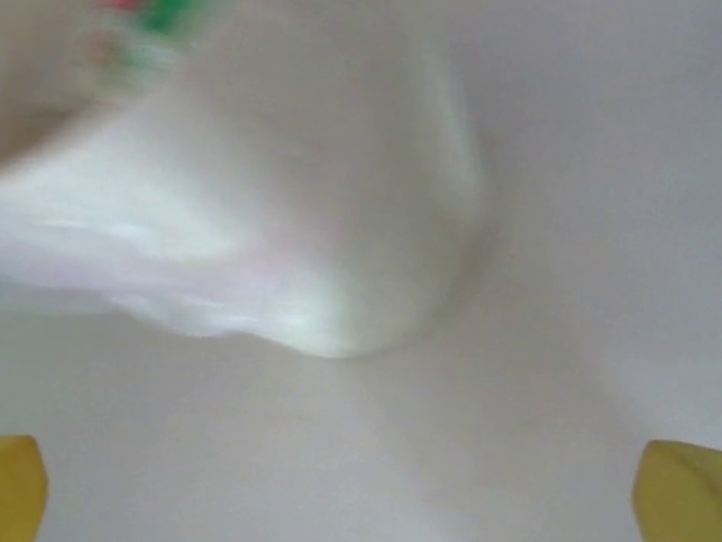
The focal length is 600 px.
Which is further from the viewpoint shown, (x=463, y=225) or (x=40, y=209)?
(x=463, y=225)

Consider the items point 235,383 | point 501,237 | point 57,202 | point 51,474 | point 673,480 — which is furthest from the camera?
point 51,474

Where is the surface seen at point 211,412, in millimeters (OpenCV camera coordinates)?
(-120, 114, 478)

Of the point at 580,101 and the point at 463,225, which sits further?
the point at 580,101

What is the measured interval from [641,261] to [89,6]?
1.270 feet

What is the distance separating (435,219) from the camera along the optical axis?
334 millimetres

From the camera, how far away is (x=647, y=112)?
423 millimetres

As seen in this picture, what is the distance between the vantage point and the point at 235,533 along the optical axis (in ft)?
1.41

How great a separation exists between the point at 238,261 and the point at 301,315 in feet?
0.33

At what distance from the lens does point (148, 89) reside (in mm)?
173

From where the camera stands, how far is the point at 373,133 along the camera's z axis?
0.24 m

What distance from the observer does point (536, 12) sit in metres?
0.49

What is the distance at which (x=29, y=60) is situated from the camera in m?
0.35

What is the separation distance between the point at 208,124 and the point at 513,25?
388mm

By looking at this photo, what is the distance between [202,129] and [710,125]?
1.170ft

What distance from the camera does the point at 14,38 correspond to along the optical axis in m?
0.34

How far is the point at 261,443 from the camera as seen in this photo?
1.474ft

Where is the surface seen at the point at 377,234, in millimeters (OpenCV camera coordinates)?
(8, -18, 292)

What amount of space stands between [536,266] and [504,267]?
2.2 cm

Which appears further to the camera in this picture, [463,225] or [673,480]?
[463,225]

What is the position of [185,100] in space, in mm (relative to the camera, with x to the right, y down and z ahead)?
(-54, -52, 180)

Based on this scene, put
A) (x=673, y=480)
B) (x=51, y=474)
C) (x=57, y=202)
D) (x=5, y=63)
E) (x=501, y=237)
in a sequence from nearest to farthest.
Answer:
(x=673, y=480), (x=57, y=202), (x=5, y=63), (x=501, y=237), (x=51, y=474)

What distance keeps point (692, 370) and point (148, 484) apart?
0.40 metres
